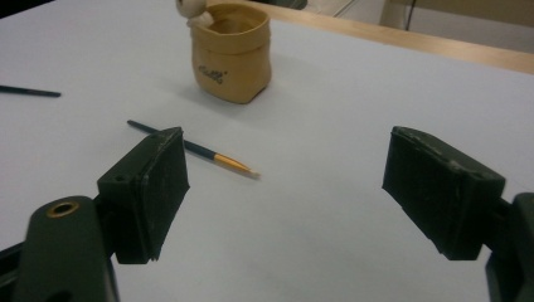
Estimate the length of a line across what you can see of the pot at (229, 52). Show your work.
Actual span ≈ 7.7 cm
Opposite edges: (191, 52), (268, 50)
Span in the image = √((268 - 191)² + (52 - 50)²) = 77 px
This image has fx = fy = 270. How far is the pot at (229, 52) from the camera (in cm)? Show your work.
Distance from the camera = focal length × actual span / span in the image = 270 × 7.7 / 77 = 27.0 cm
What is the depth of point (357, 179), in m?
0.22
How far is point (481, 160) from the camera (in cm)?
22.6
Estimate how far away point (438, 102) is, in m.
0.28
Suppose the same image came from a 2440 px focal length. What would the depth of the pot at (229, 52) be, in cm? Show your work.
Distance from the camera = focal length × actual span / span in the image = 2440 × 7.7 / 77 = 244.0 cm
